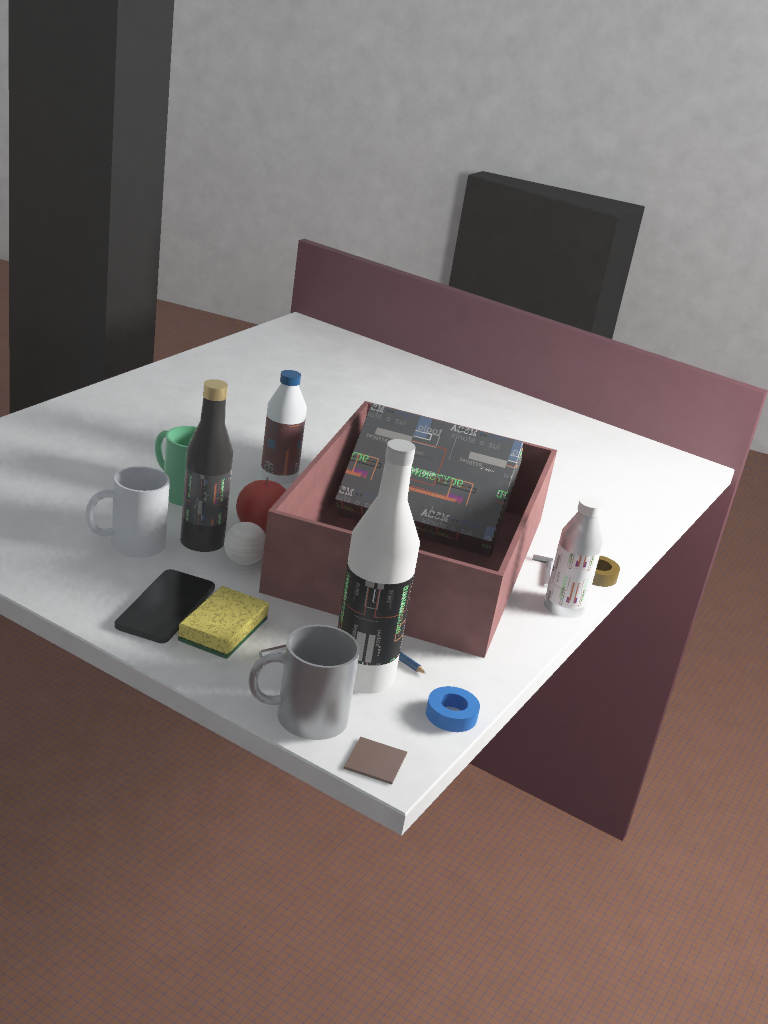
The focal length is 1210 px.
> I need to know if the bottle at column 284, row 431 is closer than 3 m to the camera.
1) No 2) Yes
2) Yes
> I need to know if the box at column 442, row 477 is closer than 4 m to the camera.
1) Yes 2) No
1) Yes
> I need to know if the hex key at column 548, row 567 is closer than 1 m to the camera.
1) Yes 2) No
2) No
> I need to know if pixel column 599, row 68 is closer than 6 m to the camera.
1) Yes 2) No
1) Yes
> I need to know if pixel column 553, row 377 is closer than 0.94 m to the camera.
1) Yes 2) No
2) No
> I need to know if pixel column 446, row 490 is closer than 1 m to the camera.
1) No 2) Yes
1) No
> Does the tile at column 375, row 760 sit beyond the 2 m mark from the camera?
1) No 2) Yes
1) No
